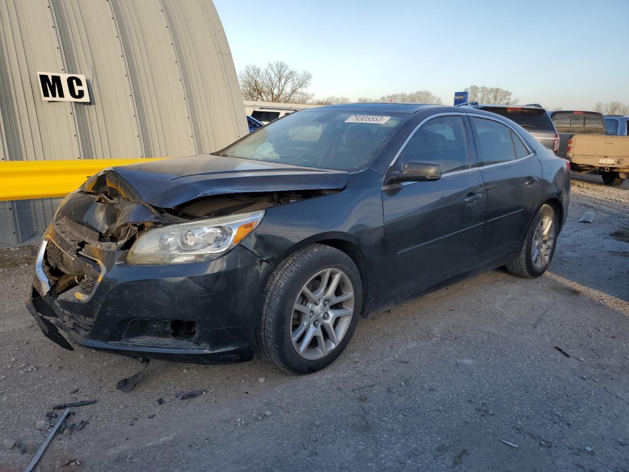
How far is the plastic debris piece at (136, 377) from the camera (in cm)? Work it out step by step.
Edges: (116, 389), (150, 360)
Physical size ~ 25.5 cm
Size in pixels = sqrt((150 - 116)**2 + (389 - 360)**2) = 45 px
Focal length ~ 490 px
Distance = focal length * physical size / size in pixels = 490 * 25.5 / 45 = 277.7 cm
